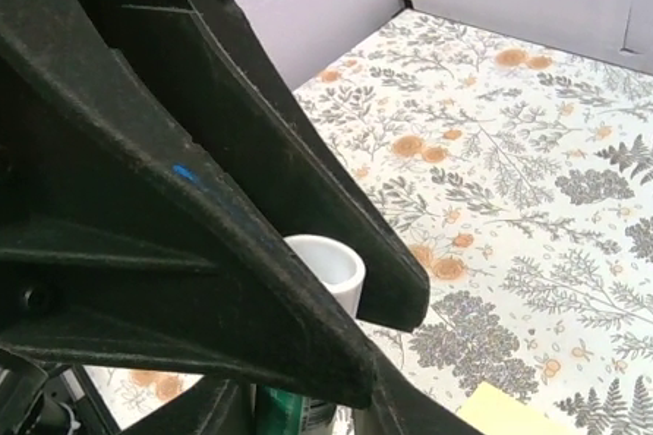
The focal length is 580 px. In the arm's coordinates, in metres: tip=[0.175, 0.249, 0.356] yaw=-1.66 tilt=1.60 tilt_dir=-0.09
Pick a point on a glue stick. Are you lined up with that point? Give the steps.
Glue stick: pixel (295, 424)
Where the gripper would land if it went straight down: (304, 351)
Offset right in the image ≈ 0.000 m
Offset up in the image ≈ -0.025 m
Image right, in the arm's axes = (cos(yaw), sin(yaw)) = (cos(-1.66), sin(-1.66)) = (-0.089, -0.996)
Image up, in the arm's axes = (-sin(yaw), cos(yaw)) = (0.996, -0.089)
Move = offset right × image right + offset up × image up = 0.000 × (-0.089, -0.996) + (-0.025) × (0.996, -0.089) = (-0.025, 0.002) m
Goal = tip + move = (0.175, 0.249) + (-0.025, 0.002) = (0.150, 0.251) m
Distance to move = √((-0.025)² + 0.002²) = 0.025 m
Lined up (within 0.02 m)? 0.025 ≥ 0.02, so no
